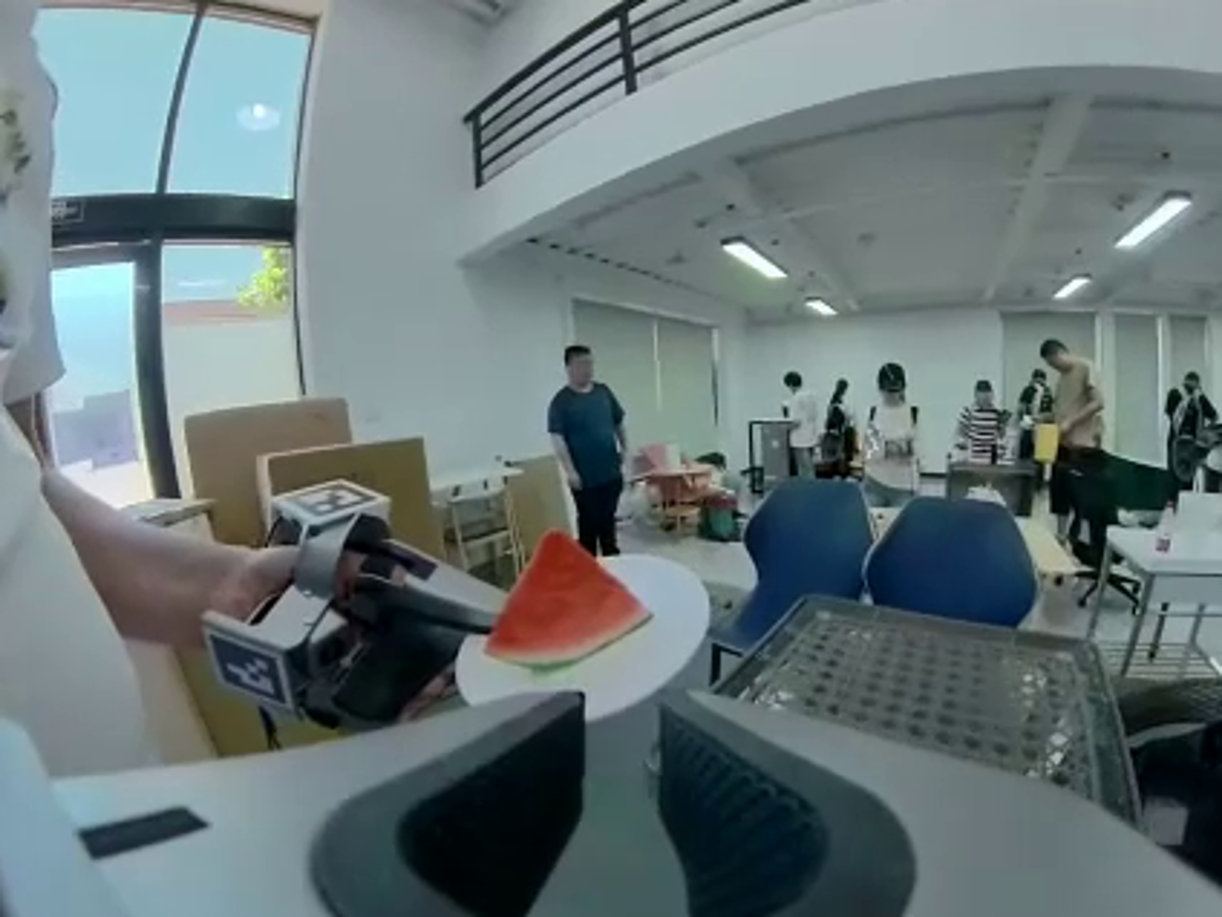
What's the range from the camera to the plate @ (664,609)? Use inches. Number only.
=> 9.6
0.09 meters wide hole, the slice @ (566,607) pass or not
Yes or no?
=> yes
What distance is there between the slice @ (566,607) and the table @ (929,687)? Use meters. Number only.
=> 0.687
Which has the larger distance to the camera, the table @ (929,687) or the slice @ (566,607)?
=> table
